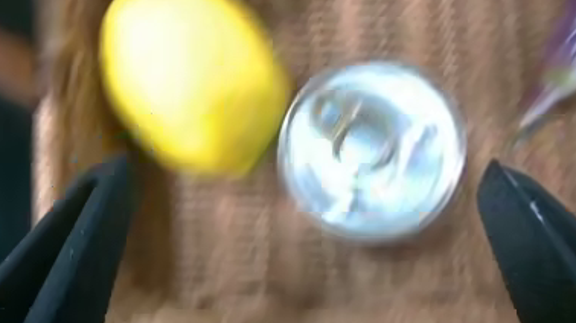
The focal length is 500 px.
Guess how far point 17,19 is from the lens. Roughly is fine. Somewhere near 9 in.
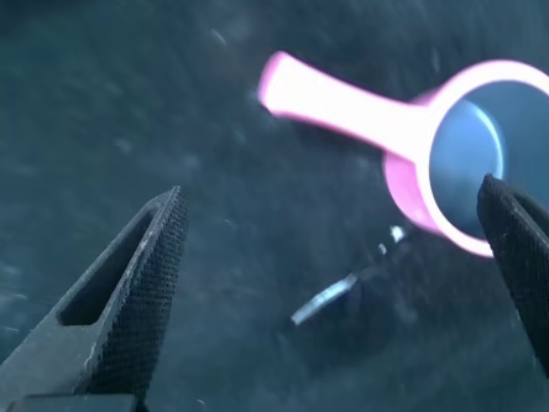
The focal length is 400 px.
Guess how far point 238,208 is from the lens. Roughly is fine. Somewhere near 9 in.
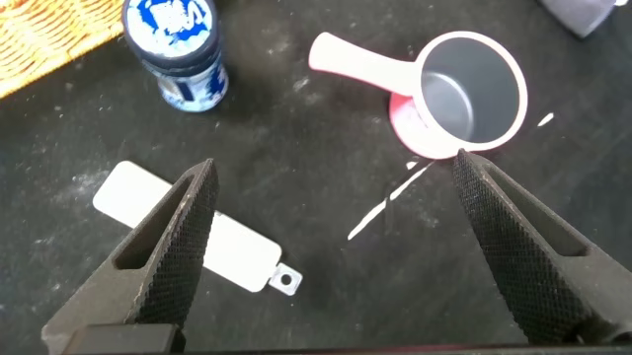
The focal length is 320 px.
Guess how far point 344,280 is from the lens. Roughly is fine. Somewhere near 9 in.
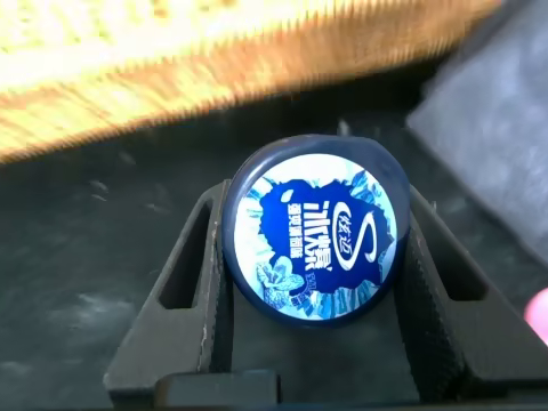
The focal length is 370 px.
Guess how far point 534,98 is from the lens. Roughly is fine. Somewhere near 6 in.
